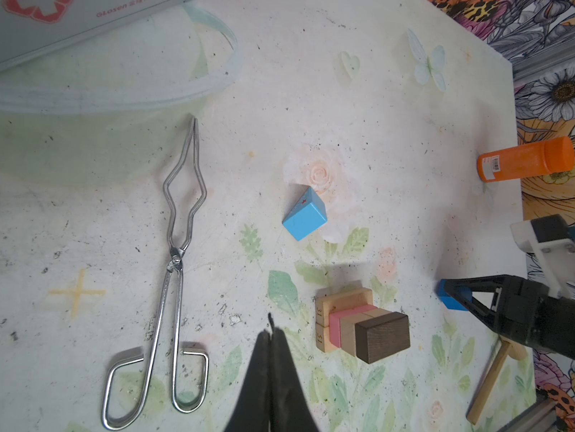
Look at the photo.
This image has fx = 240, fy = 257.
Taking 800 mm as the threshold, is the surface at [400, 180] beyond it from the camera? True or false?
false
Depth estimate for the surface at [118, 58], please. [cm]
19 cm
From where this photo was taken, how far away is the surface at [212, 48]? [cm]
23 cm
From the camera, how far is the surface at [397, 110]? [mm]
369 mm
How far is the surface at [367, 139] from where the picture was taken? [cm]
33 cm
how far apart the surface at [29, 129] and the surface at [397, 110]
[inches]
16 in
